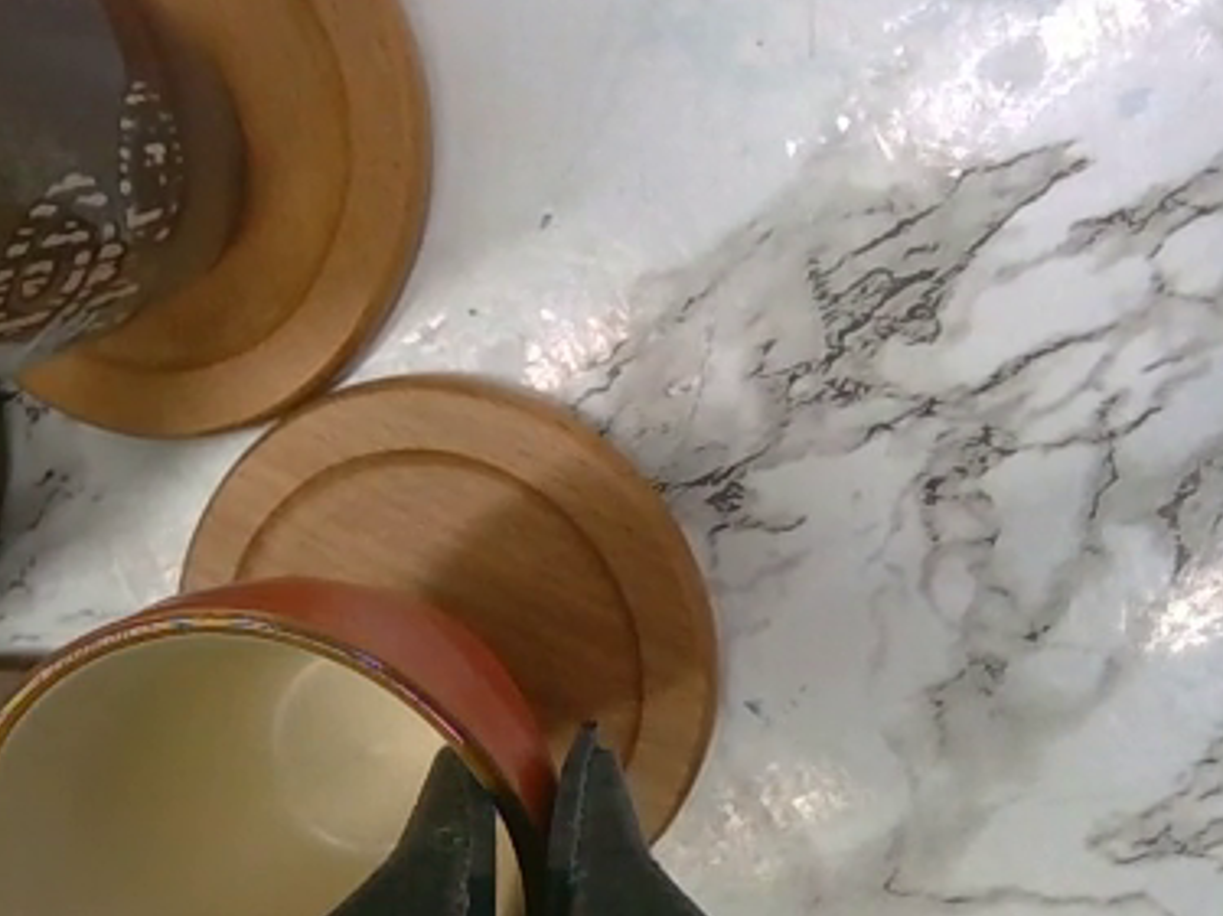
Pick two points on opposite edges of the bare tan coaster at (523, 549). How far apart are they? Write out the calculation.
Physical size ≈ 8.1 cm
Edges: (261, 438), (716, 681)
Size in pixels = √((716 − 261)² + (681 − 438)²) = 516 px
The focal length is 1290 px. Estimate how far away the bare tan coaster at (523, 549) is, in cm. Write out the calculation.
Depth = focal length × physical size / size in pixels = 1290 × 8.1 / 516 = 20.2 cm
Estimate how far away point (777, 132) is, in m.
0.181
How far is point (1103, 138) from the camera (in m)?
0.171
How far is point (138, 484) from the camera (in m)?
0.216
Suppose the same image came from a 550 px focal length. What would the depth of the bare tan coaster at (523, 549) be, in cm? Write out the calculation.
Depth = focal length × physical size / size in pixels = 550 × 8.1 / 516 = 8.6 cm
